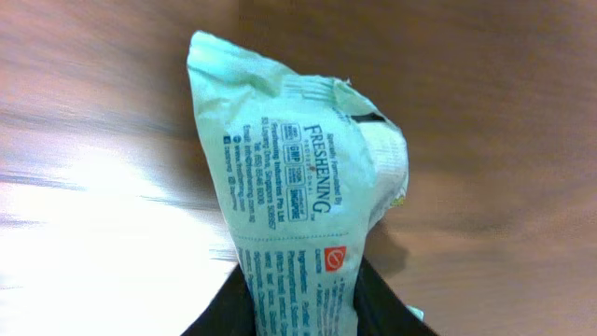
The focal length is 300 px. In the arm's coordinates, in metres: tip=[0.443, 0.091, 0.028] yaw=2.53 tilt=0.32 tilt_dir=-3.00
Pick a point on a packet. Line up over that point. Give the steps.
Packet: at (305, 148)
Going straight down, the gripper lands at: (295, 277)
Error right in the picture ≈ -0.002 m
Error up in the picture ≈ 0.043 m
Picture right, in the arm's axes = (cos(yaw), sin(yaw)) = (cos(2.53), sin(2.53)) = (-0.819, 0.574)
Picture up, in the arm's axes = (-sin(yaw), cos(yaw)) = (-0.574, -0.819)
Move = error right × picture right + error up × picture up = -0.002 × (-0.819, 0.574) + 0.043 × (-0.574, -0.819) = (-0.023, -0.036) m
Goal = tip + move = (0.443, 0.091) + (-0.023, -0.036) = (0.420, 0.055) m
Length of the move = √((-0.023)² + (-0.036)²) = 0.043 m
Lined up to begin with (within 0.02 m)? 0.043 ≥ 0.02, so no
